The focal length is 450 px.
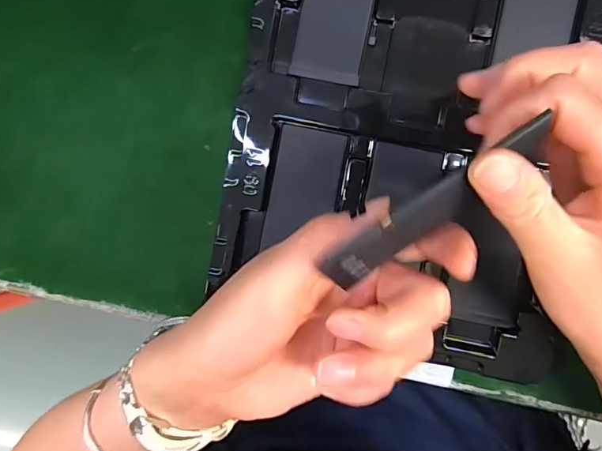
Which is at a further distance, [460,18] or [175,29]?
[175,29]

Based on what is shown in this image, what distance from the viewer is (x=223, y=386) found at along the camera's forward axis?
202mm

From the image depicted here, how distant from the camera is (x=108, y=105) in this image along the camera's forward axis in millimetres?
307

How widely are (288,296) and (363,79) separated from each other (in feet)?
0.504

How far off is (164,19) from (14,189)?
15.4cm

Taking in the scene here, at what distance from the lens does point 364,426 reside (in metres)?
0.332

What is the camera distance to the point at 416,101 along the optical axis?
263mm

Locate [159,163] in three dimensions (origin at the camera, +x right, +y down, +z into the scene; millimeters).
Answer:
(-92, -42, 303)

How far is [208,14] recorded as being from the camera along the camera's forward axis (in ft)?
0.930

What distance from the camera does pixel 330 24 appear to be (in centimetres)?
26.1

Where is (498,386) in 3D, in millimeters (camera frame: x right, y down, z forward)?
(129, 104, 296)

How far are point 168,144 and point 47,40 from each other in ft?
0.360

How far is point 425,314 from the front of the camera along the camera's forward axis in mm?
181

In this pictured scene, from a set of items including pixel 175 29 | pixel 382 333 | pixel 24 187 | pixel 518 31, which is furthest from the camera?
pixel 24 187

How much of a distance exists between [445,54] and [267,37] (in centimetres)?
10.9

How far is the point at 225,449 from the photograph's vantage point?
1.267 feet

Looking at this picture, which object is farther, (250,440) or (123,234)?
(250,440)

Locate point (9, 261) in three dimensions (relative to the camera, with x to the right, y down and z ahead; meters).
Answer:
(-0.198, 0.023, 0.330)

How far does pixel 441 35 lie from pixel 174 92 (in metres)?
0.175

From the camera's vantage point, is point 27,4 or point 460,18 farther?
point 27,4

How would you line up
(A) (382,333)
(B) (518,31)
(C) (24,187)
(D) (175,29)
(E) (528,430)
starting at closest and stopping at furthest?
(A) (382,333), (B) (518,31), (D) (175,29), (C) (24,187), (E) (528,430)

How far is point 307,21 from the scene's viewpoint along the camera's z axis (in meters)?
0.263

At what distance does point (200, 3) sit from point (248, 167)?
0.372ft
